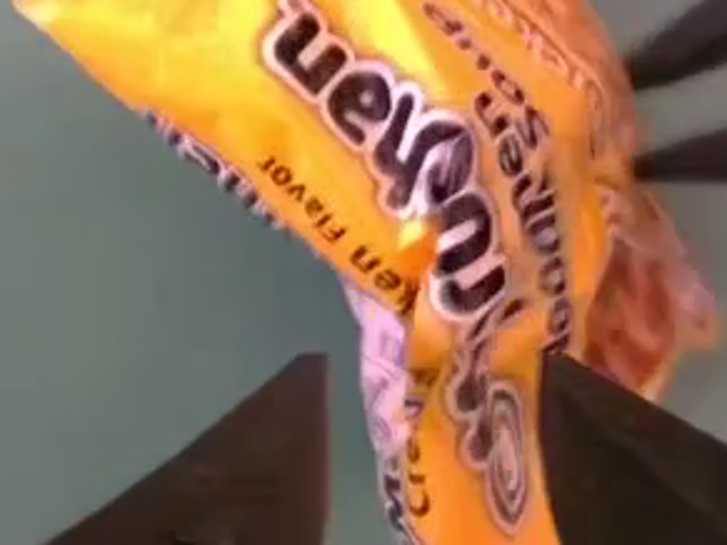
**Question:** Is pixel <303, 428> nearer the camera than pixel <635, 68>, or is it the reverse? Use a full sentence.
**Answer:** Of pixel <303, 428> and pixel <635, 68>, the shallower in depth is pixel <303, 428>.

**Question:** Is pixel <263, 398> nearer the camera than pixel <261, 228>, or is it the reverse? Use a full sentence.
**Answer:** Of pixel <263, 398> and pixel <261, 228>, the shallower in depth is pixel <263, 398>.

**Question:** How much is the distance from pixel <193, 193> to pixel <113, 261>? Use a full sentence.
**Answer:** Pixel <193, 193> and pixel <113, 261> sit about 2.2 centimeters from each other.

